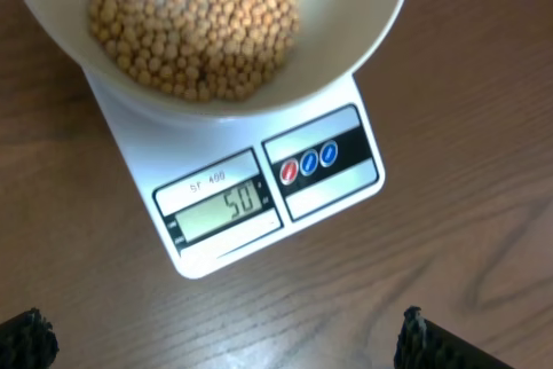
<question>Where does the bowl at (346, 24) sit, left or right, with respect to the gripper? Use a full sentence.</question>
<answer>To reach the bowl at (346, 24), the hand has to go right.</answer>
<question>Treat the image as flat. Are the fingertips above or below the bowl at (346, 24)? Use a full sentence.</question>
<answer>The fingertips appear below the bowl at (346, 24) in the image.</answer>
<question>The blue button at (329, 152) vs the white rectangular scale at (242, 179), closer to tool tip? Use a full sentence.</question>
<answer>In the comparison of the blue button at (329, 152) and the white rectangular scale at (242, 179), the gripper's nearest is the white rectangular scale.</answer>
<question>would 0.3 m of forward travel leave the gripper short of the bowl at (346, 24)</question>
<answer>No.</answer>
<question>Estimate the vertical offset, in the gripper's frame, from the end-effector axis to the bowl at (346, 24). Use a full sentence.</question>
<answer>In the gripper's frame, the vertical correction needed to align with the bowl at (346, 24) is 0.073 m up.</answer>
